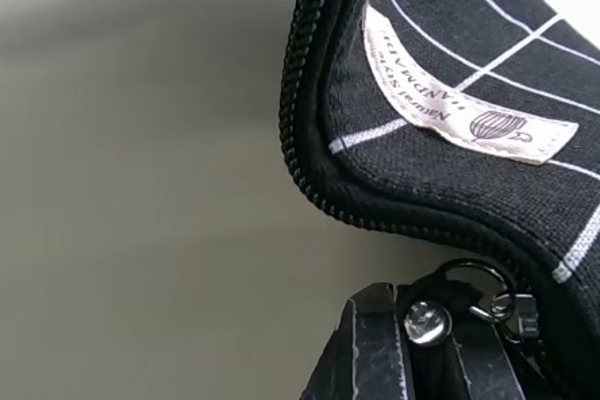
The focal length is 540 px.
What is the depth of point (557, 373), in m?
0.076
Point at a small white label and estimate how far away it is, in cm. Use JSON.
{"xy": [473, 102], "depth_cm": 10.6}
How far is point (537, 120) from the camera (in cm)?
10.3
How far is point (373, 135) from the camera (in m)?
0.091
